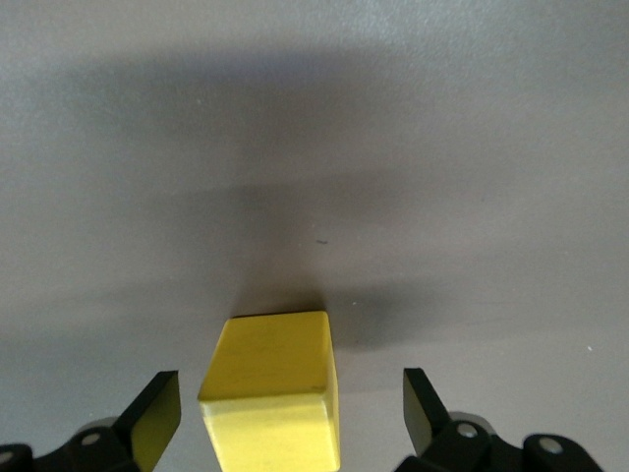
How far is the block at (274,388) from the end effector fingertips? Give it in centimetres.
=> About 2.0 centimetres from the block at (274,388).
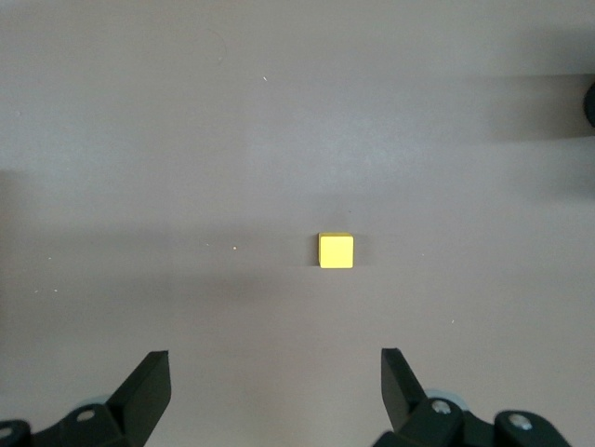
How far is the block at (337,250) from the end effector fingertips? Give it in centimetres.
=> About 39.3 centimetres from the block at (337,250).
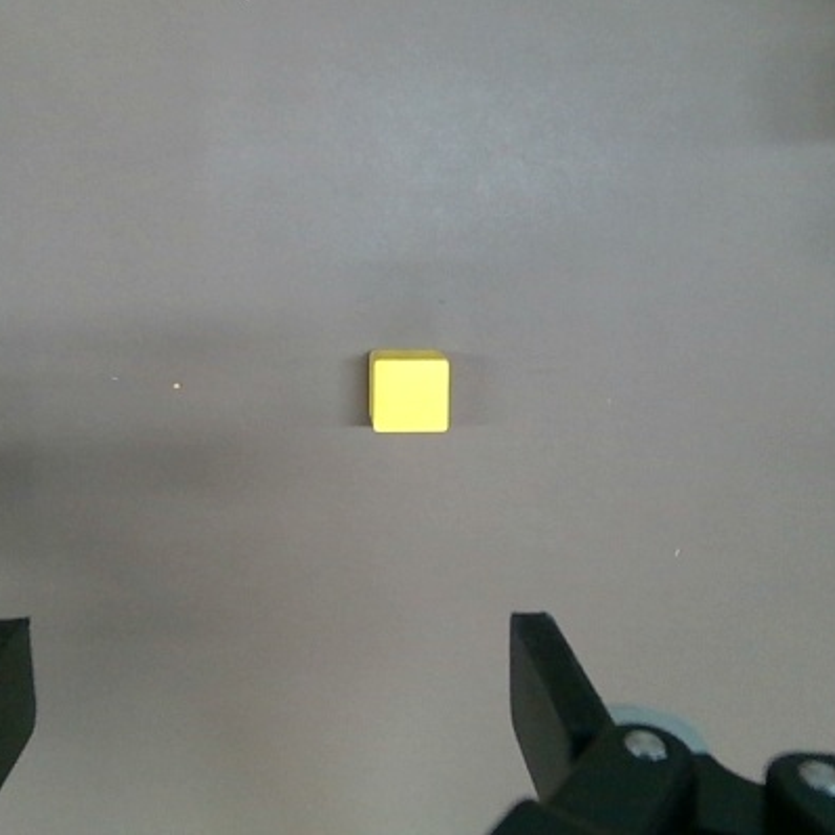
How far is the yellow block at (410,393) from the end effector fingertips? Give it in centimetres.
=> About 38.3 centimetres from the yellow block at (410,393).
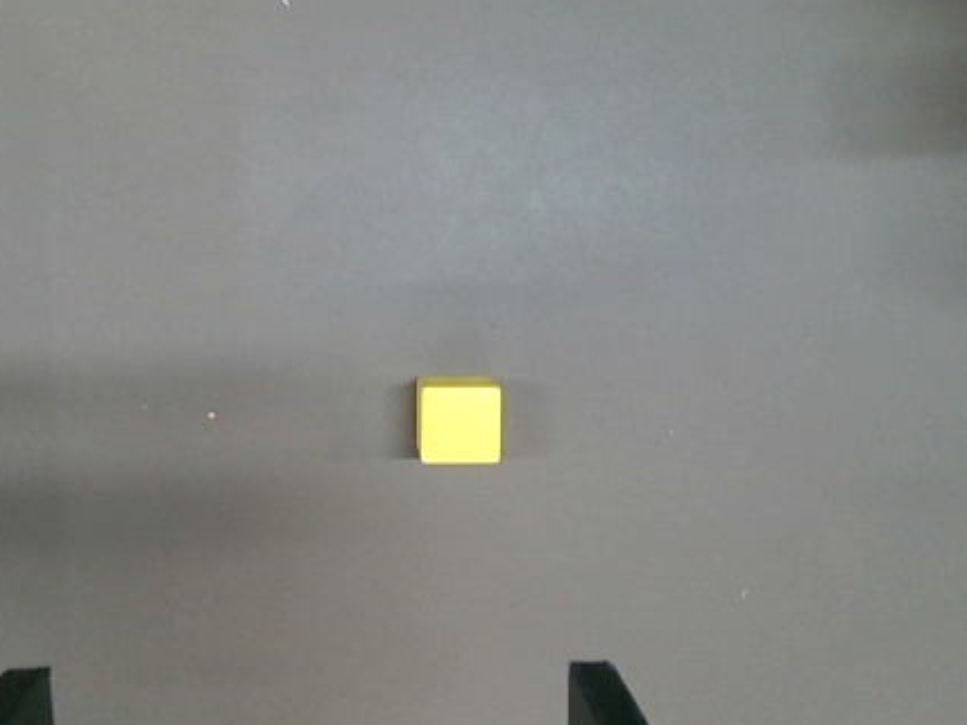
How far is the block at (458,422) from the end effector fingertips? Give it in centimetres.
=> About 39.2 centimetres from the block at (458,422).
